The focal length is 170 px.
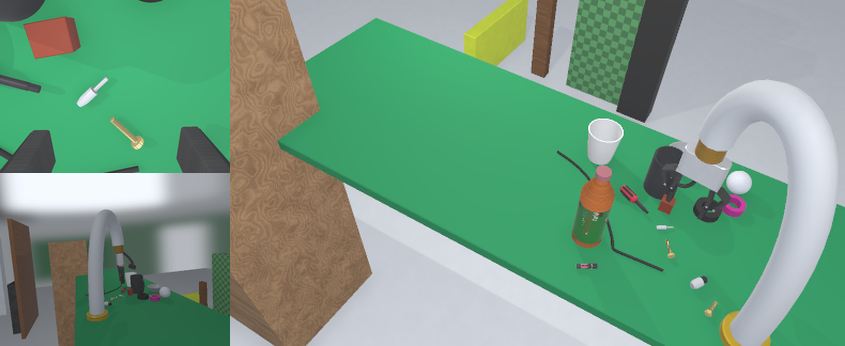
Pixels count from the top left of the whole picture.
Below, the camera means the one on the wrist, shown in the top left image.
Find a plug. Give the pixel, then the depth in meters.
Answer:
(90, 93), 0.159 meters

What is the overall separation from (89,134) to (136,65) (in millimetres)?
92

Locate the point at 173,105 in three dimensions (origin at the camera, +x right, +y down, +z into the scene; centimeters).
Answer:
(6.2, 2.0, 17.7)

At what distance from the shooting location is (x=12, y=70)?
0.159 meters

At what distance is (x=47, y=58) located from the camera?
0.156 m

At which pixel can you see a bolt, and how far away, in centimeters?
(135, 140), 18.0 centimeters

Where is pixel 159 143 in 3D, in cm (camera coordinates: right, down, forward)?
(5.1, 6.6, 19.3)

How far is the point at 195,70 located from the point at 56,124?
0.507 feet

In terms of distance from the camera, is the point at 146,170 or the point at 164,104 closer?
the point at 164,104

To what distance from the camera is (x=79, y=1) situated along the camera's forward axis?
14.0cm

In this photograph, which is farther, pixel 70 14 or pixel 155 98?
pixel 155 98

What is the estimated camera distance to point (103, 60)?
0.158 metres

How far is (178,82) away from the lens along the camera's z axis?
168 millimetres

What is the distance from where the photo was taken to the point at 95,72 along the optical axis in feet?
0.531

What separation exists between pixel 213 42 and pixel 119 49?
3.47 inches

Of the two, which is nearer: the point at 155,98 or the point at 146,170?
the point at 155,98

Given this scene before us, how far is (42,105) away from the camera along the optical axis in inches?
6.77

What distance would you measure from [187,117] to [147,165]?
7.8cm

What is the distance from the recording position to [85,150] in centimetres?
19.3

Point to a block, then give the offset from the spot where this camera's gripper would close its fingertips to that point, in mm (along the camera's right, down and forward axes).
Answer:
[53,37], offset (-44, -64, 34)
